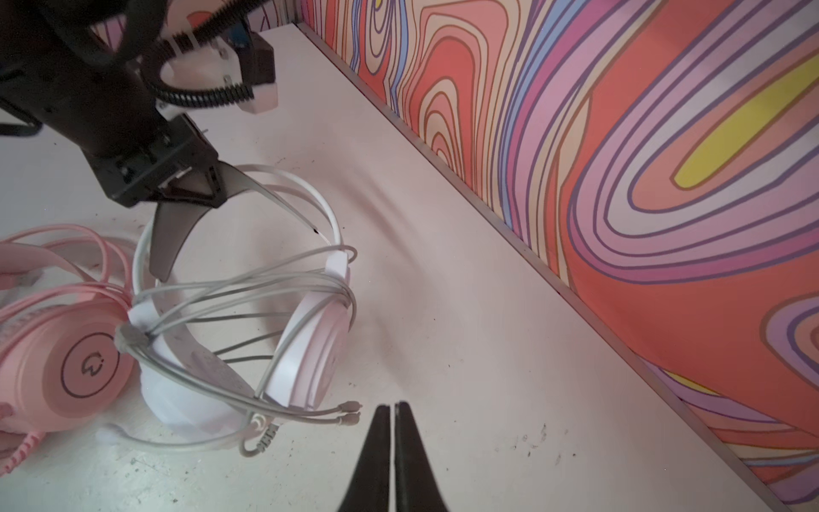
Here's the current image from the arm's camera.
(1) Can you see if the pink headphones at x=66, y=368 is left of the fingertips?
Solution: Yep
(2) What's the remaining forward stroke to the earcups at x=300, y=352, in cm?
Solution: Approx. 8.3 cm
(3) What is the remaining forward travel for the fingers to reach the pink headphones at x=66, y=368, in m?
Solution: Approx. 0.115 m
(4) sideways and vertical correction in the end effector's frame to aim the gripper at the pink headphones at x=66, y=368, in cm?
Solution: Left: 27.1 cm; down: 10.0 cm
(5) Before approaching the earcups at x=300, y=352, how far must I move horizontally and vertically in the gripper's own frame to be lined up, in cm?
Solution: Left: 6.0 cm; down: 5.3 cm
